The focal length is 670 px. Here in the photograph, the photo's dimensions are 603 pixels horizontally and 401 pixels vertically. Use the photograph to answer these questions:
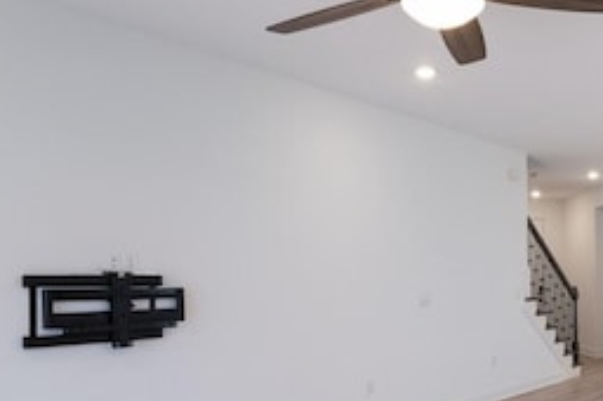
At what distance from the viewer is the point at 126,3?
162 inches

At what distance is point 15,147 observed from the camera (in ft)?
13.0

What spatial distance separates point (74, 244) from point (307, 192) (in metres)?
1.80

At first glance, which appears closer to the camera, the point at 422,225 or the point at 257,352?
the point at 257,352

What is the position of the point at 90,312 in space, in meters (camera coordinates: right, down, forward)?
(-1.13, 0.66, 4.09)

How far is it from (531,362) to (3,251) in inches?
224

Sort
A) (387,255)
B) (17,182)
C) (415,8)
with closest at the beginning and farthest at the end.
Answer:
1. (415,8)
2. (17,182)
3. (387,255)

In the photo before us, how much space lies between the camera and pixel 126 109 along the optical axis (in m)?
4.43

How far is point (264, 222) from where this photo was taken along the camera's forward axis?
502 cm

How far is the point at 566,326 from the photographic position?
892cm

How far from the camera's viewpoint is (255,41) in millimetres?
4534

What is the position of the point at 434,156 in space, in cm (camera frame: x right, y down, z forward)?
(132, -42, 647)

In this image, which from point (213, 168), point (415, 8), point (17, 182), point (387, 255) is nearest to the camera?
point (415, 8)

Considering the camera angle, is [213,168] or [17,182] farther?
[213,168]

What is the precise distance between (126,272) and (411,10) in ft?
8.02

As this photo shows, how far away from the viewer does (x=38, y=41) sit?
412 cm

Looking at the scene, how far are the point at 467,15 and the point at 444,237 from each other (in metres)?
4.04

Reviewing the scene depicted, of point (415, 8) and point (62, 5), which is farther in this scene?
point (62, 5)

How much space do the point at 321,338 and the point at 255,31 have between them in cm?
228

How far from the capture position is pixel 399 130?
20.1 feet

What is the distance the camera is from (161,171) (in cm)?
452

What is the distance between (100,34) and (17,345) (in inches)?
70.9

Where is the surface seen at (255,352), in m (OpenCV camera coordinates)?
(-0.29, 1.08, 4.81)
